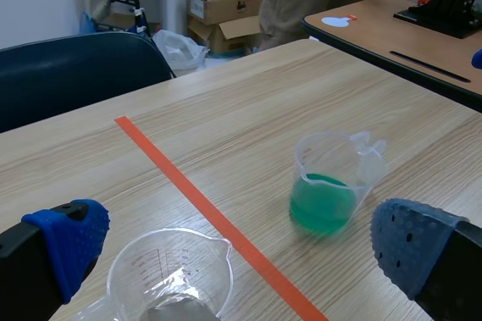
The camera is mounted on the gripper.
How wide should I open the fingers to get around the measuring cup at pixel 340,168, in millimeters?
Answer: 84
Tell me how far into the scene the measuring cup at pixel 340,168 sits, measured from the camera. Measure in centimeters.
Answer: 40.3
